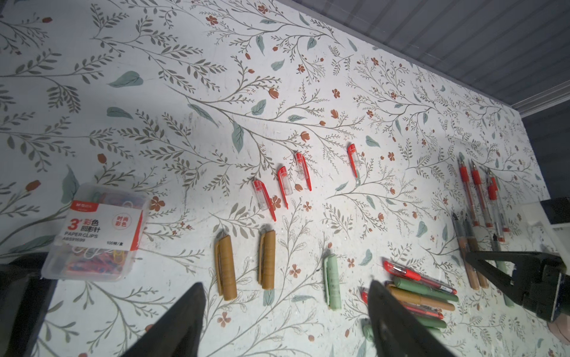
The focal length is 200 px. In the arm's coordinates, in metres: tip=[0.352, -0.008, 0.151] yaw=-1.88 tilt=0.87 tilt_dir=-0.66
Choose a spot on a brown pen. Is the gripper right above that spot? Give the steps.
Brown pen: pixel (222, 247)
Going straight down, the gripper lands at: (237, 270)
Error right in the image ≈ -0.018 m
Error up in the image ≈ 0.021 m
Image right, in the arm's axes = (cos(yaw), sin(yaw)) = (cos(-1.88), sin(-1.88)) = (-0.304, -0.953)
Image up, in the arm's axes = (-sin(yaw), cos(yaw)) = (0.953, -0.304)
Move = error right × image right + error up × image up = -0.018 × (-0.304, -0.953) + 0.021 × (0.953, -0.304) = (0.025, 0.011) m
Target = tip + move = (0.352, -0.008) + (0.025, 0.011) = (0.377, 0.003) m
Distance to move = √(0.025² + 0.011²) = 0.027 m
Lined up (within 0.02 m)? 0.027 ≥ 0.02, so no
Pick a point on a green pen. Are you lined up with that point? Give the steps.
Green pen: pixel (329, 262)
Going straight down, the gripper lands at: (237, 270)
Error right in the image ≈ 0.111 m
Error up in the image ≈ 0.005 m
Image right, in the arm's axes = (cos(yaw), sin(yaw)) = (cos(-1.88), sin(-1.88)) = (-0.304, -0.953)
Image up, in the arm's axes = (-sin(yaw), cos(yaw)) = (0.953, -0.304)
Move = error right × image right + error up × image up = 0.111 × (-0.304, -0.953) + 0.005 × (0.953, -0.304) = (-0.029, -0.107) m
Target = tip + move = (0.352, -0.008) + (-0.029, -0.107) = (0.323, -0.115) m
Distance to move = √((-0.029)² + (-0.107)²) = 0.111 m
Lined up (within 0.02 m)? 0.111 ≥ 0.02, so no
